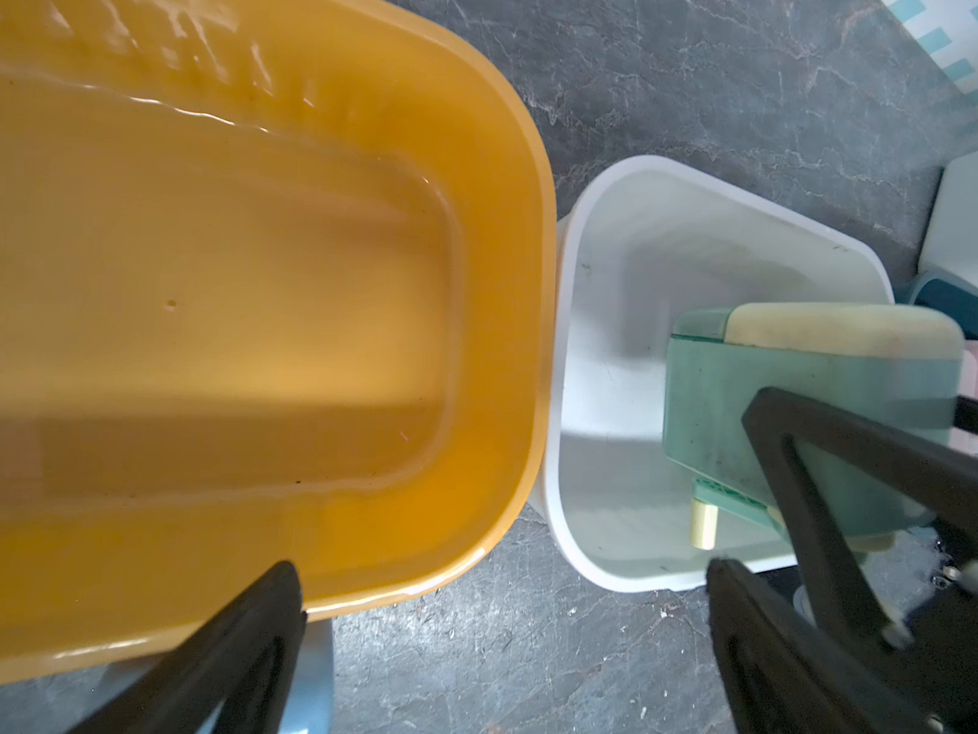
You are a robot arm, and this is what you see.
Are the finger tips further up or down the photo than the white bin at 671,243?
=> Down.
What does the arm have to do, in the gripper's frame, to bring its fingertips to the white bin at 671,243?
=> Right by 9.8 cm, up by 3.7 cm and forward by 17.2 cm.
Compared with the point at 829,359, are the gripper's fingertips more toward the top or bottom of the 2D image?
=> Bottom.
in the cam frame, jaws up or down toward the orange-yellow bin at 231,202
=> Up.
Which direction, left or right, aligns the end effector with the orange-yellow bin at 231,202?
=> Left.
